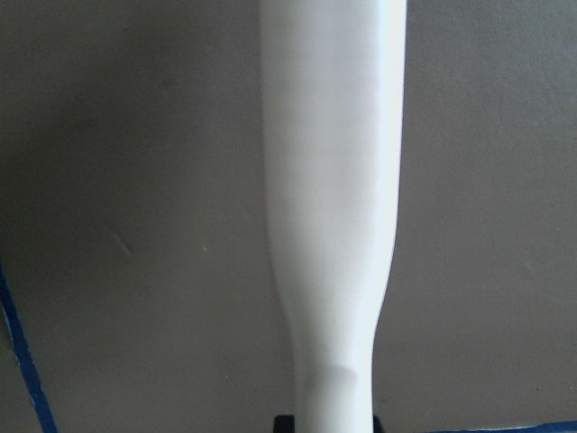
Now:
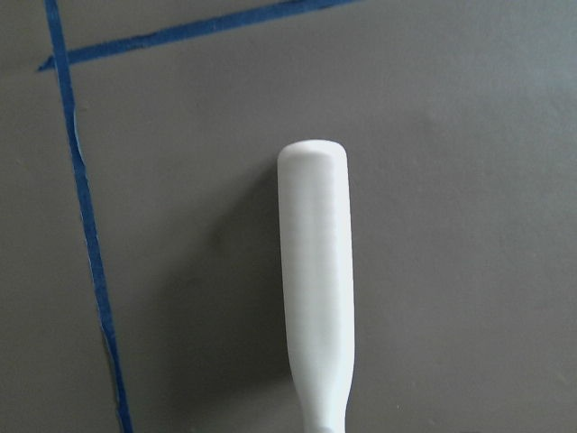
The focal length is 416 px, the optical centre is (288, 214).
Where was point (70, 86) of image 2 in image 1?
out of view
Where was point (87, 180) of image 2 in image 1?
out of view
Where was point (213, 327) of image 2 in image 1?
[123, 252]
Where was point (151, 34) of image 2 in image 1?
out of view
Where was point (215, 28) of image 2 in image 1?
out of view
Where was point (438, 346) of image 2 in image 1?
hidden
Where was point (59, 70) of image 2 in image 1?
out of view
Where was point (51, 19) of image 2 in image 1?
out of view
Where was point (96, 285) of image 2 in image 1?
out of view
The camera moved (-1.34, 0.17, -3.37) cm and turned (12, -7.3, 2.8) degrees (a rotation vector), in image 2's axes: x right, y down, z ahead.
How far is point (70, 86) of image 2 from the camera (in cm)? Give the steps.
Match in image 1: out of view, so can't triangulate
Depth by eye ≈ 26.8 cm
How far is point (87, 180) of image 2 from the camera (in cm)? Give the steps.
Match in image 1: out of view, so can't triangulate
Depth by eye ≈ 27.6 cm
